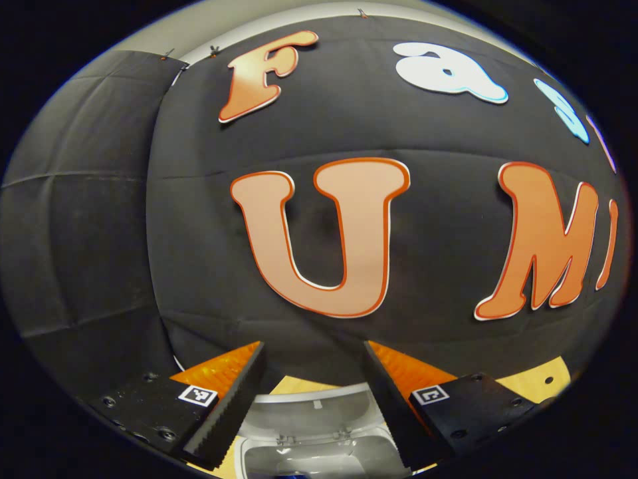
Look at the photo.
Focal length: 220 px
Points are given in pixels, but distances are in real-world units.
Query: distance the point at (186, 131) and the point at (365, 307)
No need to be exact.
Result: Around 27 inches, point to point.
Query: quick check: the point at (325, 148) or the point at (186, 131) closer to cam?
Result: The point at (325, 148) is closest.
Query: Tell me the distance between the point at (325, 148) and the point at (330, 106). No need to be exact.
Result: It's about 5 inches.
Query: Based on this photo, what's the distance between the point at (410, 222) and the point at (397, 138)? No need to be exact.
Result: Approximately 7 inches.
